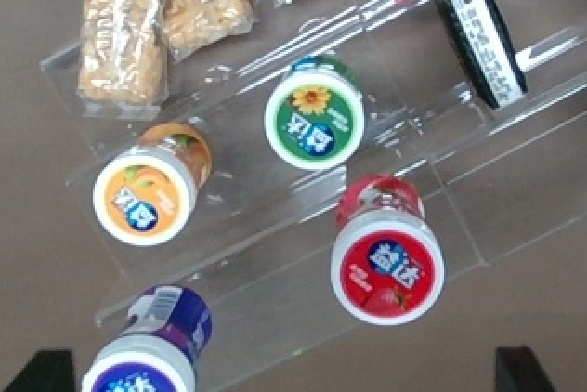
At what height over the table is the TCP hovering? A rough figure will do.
The drop is 41 centimetres.
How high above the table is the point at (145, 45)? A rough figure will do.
Its height is 6 centimetres.
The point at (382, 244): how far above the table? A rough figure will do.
It's 23 centimetres up.
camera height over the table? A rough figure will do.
It's 55 centimetres up.
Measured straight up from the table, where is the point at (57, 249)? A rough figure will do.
Its height is 0 centimetres.
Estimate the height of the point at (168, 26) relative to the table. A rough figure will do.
It's 5 centimetres up.
